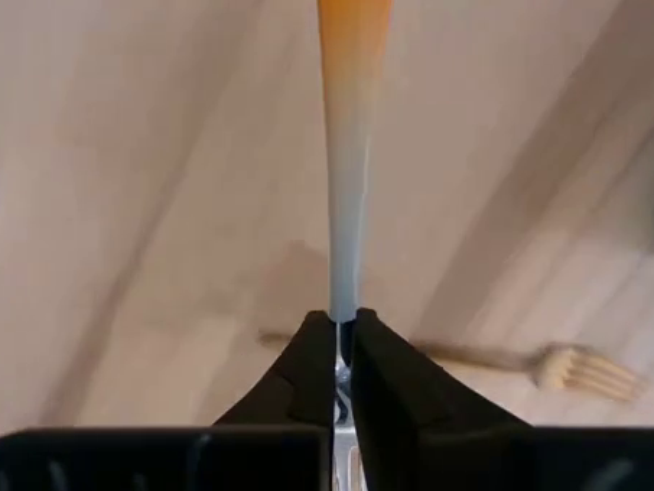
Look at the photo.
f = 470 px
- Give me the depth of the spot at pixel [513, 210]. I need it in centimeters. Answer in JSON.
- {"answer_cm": 19.7}
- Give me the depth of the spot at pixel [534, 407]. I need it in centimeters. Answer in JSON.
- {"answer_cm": 24.7}
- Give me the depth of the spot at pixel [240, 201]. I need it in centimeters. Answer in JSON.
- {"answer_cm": 16.7}
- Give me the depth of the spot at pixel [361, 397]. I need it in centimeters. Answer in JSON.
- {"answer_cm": 9.1}
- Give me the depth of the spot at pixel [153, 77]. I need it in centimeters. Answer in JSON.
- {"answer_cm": 14.5}
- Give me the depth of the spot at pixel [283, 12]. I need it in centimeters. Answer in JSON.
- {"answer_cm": 14.7}
